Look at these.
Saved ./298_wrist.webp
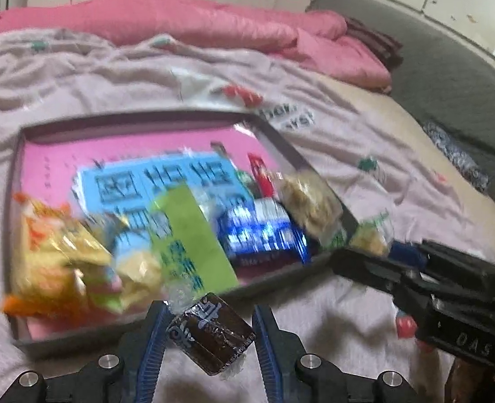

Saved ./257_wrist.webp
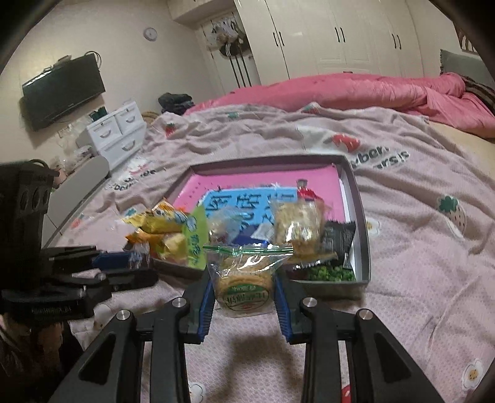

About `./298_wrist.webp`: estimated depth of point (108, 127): 27.3 cm.
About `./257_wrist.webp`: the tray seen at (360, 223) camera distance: 18.1 cm.
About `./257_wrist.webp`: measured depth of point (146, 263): 15.4 cm.
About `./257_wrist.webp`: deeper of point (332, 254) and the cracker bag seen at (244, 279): Point (332, 254).
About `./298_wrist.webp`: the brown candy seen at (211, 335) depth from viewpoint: 9.8 cm.
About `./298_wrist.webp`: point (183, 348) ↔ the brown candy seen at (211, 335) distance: 1.4 cm.
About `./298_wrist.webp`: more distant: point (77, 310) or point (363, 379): Point (77, 310).
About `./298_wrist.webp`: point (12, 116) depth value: 24.8 cm.
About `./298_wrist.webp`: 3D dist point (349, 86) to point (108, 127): 106.0 cm.
